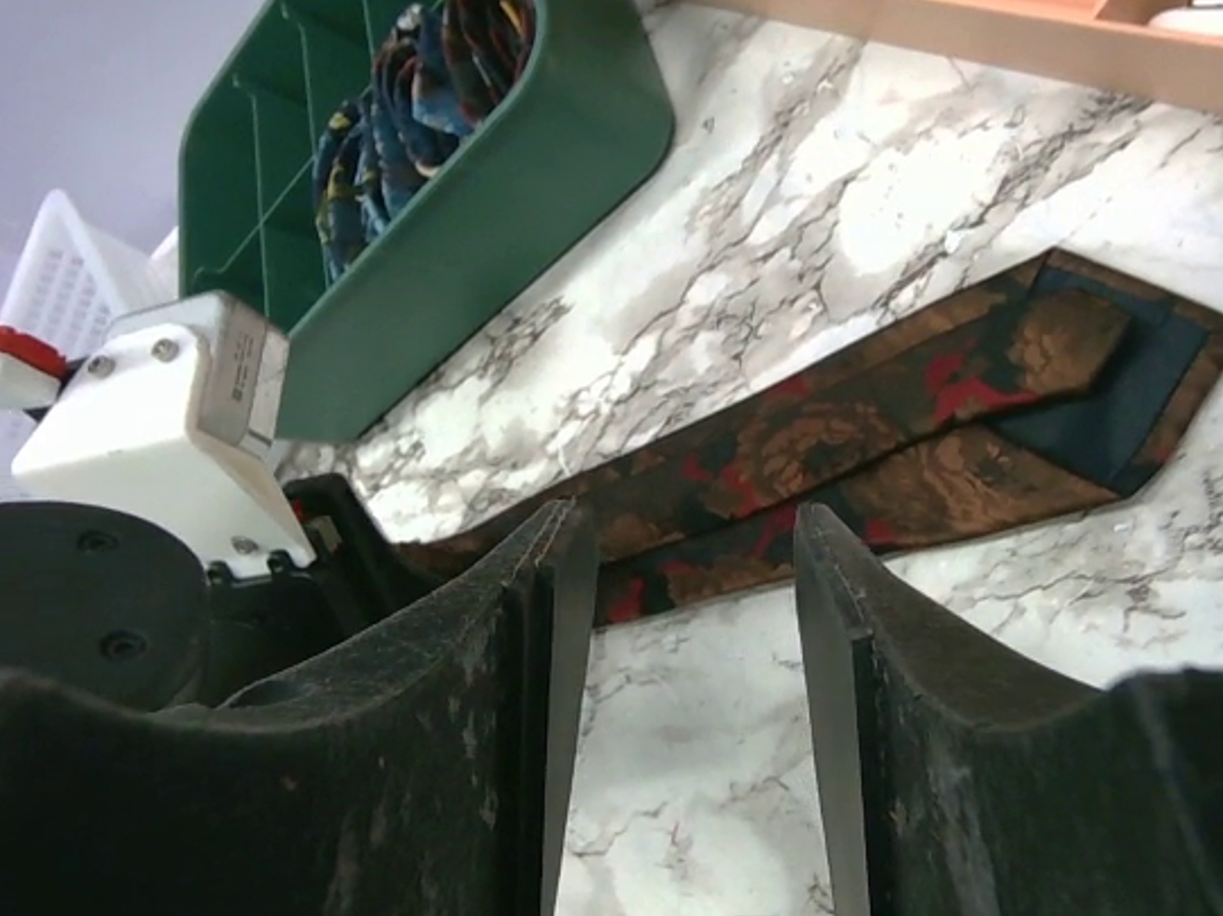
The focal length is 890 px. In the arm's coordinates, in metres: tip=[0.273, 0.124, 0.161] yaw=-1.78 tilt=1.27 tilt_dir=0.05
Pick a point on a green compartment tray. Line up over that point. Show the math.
Green compartment tray: pixel (577, 134)
Spot straight below the gripper: (1030, 592)
Offset right in the image ≈ -0.135 m
Offset up in the image ≈ 0.183 m
Image right, in the arm's axes = (cos(yaw), sin(yaw)) = (cos(-1.78), sin(-1.78)) = (-0.208, -0.978)
Image up, in the arm's axes = (-sin(yaw), cos(yaw)) = (0.978, -0.208)
Move = offset right · image right + offset up · image up = -0.135 · (-0.208, -0.978) + 0.183 · (0.978, -0.208) = (0.207, 0.094) m
Target = tip + move = (0.273, 0.124) + (0.207, 0.094) = (0.480, 0.218) m
Length of the move = √(0.207² + 0.094²) = 0.227 m
Lined up already (within 0.02 m)? 0.227 ≥ 0.02, so no
